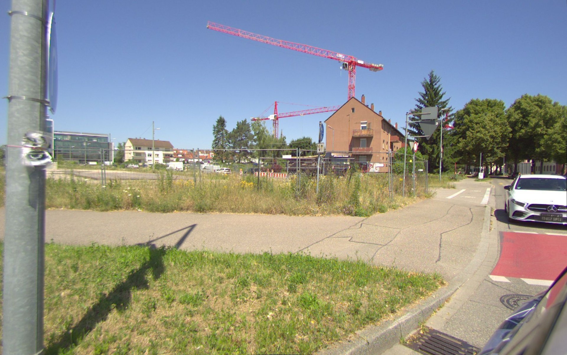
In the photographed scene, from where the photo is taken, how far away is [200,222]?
7.52 m

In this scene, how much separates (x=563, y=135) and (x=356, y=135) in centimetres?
2958

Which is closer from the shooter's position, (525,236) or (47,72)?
(47,72)

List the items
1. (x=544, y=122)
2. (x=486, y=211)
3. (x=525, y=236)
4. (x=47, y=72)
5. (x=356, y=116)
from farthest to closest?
(x=544, y=122), (x=356, y=116), (x=486, y=211), (x=525, y=236), (x=47, y=72)

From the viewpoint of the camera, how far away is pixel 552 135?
4551cm

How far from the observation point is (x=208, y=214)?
8502mm

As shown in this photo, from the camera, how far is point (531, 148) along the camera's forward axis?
60.2m

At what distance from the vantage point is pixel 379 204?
31.4 feet

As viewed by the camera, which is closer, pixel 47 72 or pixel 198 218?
pixel 47 72

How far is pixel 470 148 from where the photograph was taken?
2365 inches

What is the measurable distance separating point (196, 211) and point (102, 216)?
254 centimetres

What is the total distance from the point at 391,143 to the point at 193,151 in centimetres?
4970

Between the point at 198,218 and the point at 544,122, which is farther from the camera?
the point at 544,122

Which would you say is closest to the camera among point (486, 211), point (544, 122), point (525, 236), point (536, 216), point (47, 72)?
point (47, 72)

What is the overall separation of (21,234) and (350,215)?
7940 millimetres

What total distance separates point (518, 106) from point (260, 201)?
74.5m

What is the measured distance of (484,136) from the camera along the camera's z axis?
55412 millimetres

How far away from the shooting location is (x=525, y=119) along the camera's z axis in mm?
60790

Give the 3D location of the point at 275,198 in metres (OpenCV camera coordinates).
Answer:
(-0.13, 0.76, 9.59)

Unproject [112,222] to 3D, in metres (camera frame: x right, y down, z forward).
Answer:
(-4.20, 1.18, 7.36)

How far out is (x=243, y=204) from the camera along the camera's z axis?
8992mm

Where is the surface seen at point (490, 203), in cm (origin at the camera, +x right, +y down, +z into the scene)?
(949, 129, 1321)

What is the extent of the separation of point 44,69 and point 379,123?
4901cm
